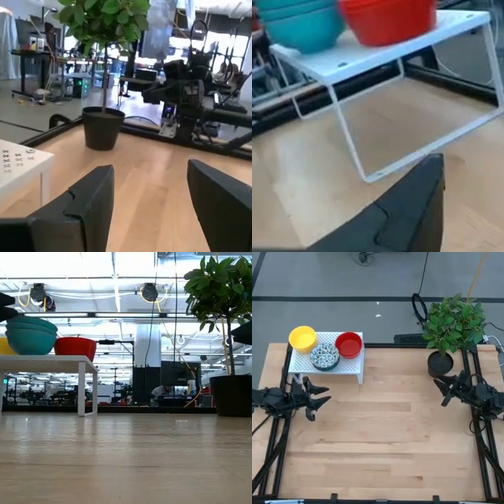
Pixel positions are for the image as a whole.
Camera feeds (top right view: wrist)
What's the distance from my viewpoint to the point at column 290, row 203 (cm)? ~48.1 centimeters
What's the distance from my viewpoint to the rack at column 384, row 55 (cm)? ~43.0 centimeters
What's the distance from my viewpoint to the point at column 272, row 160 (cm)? ~61.2 centimeters
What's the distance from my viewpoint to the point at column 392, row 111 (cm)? ~64.4 centimeters
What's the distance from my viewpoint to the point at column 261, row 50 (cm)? ~240.2 centimeters
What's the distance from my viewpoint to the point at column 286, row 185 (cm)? ~52.5 centimeters
